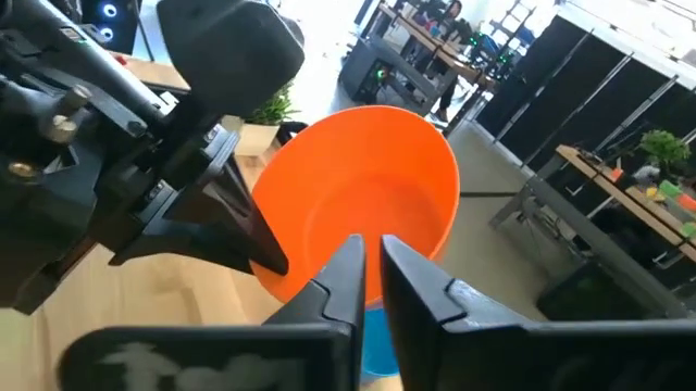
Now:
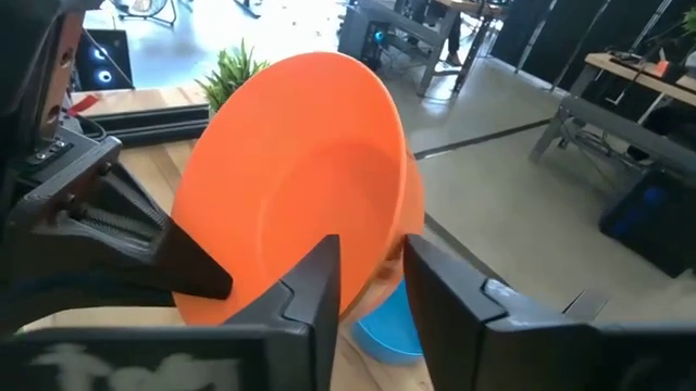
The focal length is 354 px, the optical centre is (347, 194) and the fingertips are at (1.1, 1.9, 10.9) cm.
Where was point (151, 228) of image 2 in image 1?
[245, 208]
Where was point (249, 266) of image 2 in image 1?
[297, 259]
